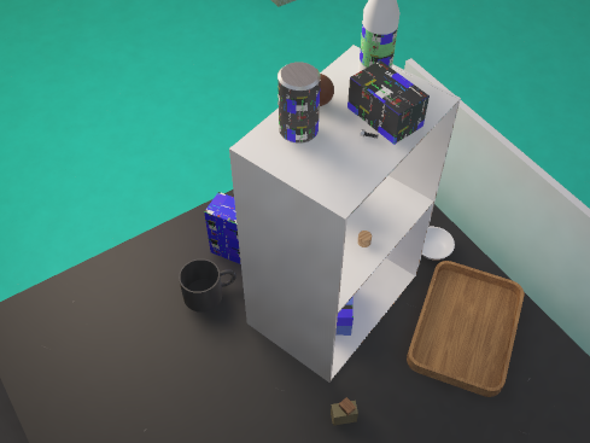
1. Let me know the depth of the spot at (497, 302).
1.61 metres
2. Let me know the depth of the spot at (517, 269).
1.89 metres
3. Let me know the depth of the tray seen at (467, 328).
1.57 metres
